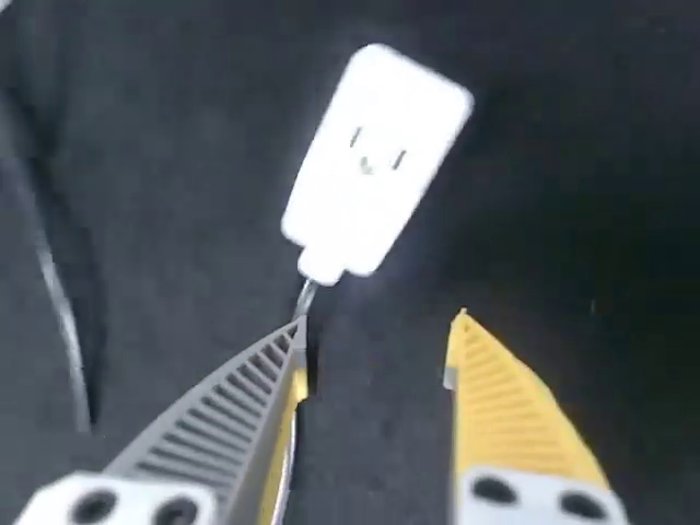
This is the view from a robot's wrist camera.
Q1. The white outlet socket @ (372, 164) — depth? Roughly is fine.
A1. 0.13 m.

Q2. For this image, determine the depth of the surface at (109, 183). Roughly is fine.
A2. 0.16 m.

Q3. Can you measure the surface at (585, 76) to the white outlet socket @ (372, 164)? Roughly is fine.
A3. 0.06 m.

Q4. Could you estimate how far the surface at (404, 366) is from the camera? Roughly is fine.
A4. 0.15 m.

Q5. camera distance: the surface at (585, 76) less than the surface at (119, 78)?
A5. Yes.

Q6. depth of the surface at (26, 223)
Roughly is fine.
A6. 0.17 m.

